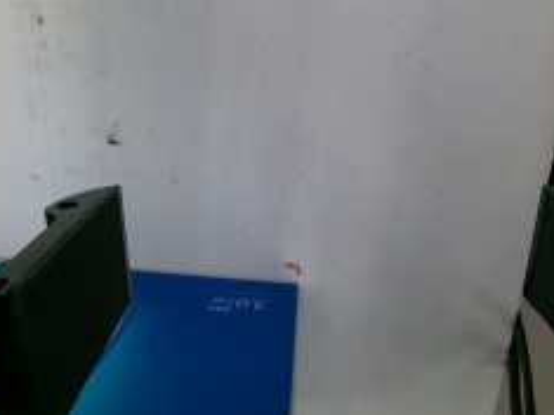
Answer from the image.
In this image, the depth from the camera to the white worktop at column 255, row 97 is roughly 292 millimeters.
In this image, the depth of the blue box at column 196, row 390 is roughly 237 millimeters.
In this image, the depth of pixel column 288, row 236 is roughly 322 millimeters.
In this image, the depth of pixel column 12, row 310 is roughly 66 millimeters.
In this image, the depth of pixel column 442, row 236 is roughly 316 millimeters.
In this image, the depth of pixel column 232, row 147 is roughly 304 millimeters.
